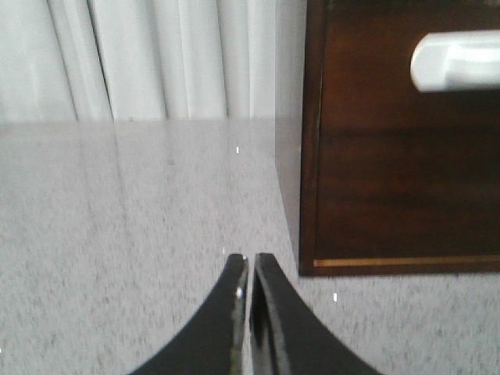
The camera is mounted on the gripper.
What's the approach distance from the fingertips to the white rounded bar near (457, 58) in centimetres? 15
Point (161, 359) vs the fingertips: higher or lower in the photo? lower
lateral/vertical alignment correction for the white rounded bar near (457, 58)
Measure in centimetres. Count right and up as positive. [13, 5]
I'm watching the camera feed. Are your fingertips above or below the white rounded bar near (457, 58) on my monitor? below
